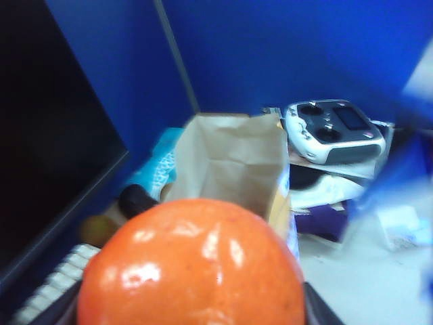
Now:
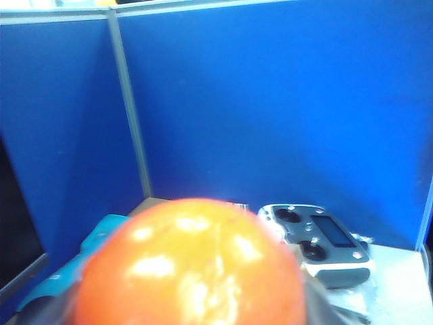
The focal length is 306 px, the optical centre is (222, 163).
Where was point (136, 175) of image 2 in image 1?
[183, 92]
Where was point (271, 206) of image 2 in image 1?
[297, 105]
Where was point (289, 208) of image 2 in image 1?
[313, 104]
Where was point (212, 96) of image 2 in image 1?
[236, 8]
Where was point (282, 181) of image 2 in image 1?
[308, 81]
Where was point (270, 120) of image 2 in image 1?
[291, 23]
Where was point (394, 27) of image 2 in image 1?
out of view
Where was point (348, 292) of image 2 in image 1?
[359, 164]
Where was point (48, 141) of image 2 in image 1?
[110, 72]
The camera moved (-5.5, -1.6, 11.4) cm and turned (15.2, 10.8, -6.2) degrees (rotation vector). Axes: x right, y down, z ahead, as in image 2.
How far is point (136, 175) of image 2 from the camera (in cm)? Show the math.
Same point in image 1: (183, 92)
Lens distortion: small
Without the rotation = (183, 92) rotated by (-15.2, -10.8, 6.2) degrees = (128, 166)
Shift in y = 166 - 175 = -9 px, too small to triangulate
Estimated depth ≈ 71.1 cm
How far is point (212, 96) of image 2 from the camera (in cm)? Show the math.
Same point in image 1: (236, 8)
Lens distortion: small
Without the rotation = (236, 8) rotated by (-15.2, -10.8, 6.2) degrees = (190, 99)
Shift in x = 190 - 212 = -22 px
Pixels from centre = 190 - 222 = -32 px
Depth = (focal length × move right - pixels from centre × move ahead) / shift = (306 × (-5.5) - (-32) × 11.4) / (-22) = (-1683 - (-364.8)) / (-22) = -1318.2 / (-22) = 59.9 cm
